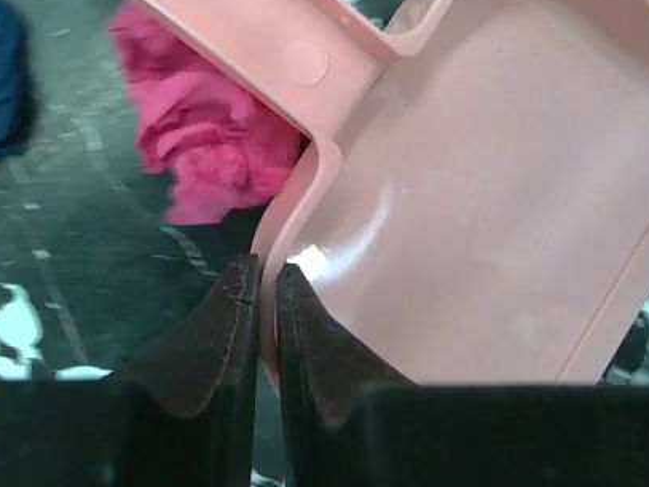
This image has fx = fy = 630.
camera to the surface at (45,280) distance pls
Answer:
Around 176 millimetres.
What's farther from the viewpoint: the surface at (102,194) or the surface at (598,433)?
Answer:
The surface at (102,194).
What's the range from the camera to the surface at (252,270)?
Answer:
Around 131 millimetres.
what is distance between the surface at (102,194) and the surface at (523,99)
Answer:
Around 120 millimetres.
